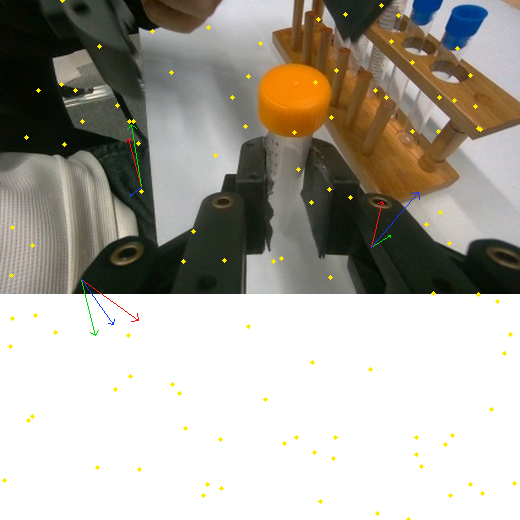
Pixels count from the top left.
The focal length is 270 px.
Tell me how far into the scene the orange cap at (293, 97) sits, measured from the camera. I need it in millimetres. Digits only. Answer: 59
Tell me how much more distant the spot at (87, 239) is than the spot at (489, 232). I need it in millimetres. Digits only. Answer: 32
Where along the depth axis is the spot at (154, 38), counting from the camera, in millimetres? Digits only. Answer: 359
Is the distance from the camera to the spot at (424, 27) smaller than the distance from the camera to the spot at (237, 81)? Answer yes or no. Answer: yes
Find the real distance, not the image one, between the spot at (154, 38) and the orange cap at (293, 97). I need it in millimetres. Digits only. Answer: 361
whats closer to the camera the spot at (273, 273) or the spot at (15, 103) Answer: spot at (273, 273)
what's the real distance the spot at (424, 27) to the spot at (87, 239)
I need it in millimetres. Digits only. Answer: 304
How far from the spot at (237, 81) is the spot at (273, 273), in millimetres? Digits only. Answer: 202
